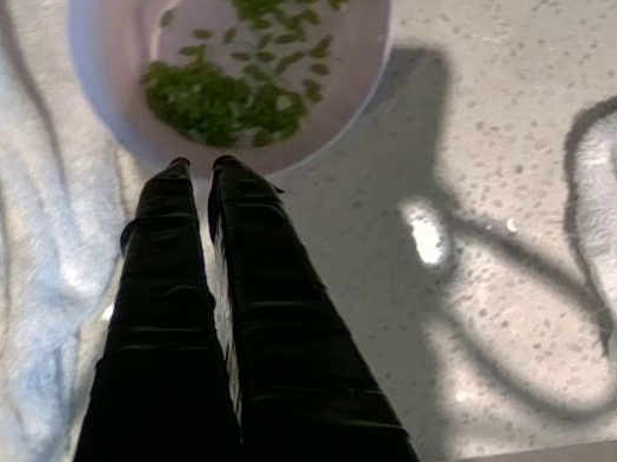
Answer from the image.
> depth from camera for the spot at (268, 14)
30.4 cm from the camera.
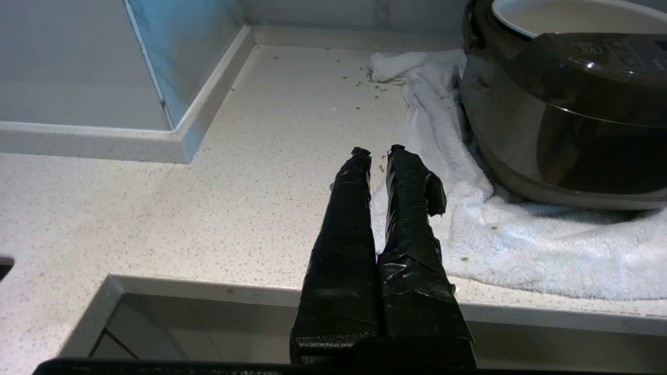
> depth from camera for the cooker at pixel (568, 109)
29.9 cm from the camera.
